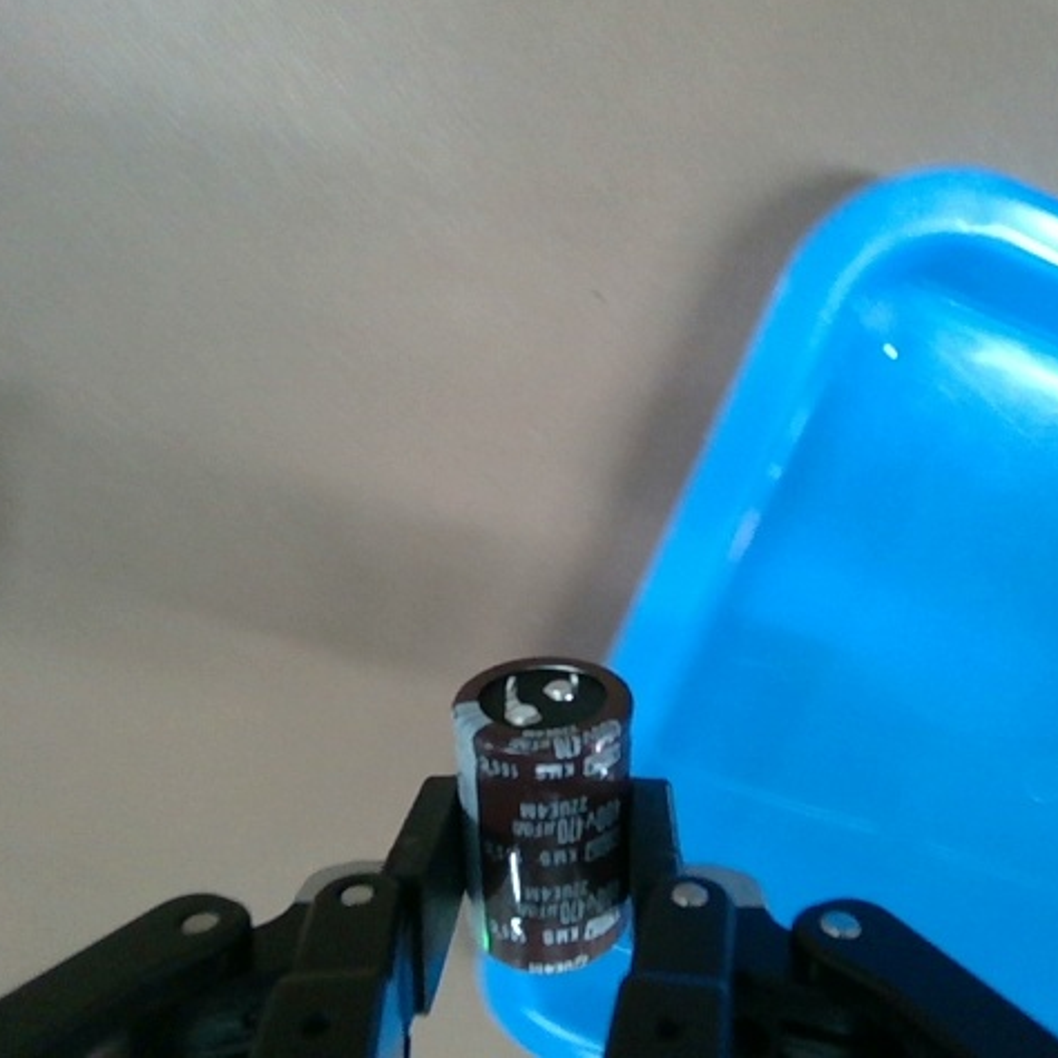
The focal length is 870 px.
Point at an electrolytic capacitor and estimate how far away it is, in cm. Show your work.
Location: (541, 777)
Endpoints: (542, 659), (542, 972)
Size in the image = 972 - 659 = 313 px
Physical size ≈ 5.3 cm
Depth = focal length × physical size / size in the image = 870 × 5.3 / 313 = 14.7 cm
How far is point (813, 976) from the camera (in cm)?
10.5
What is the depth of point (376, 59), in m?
0.203
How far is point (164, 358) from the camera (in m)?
0.227
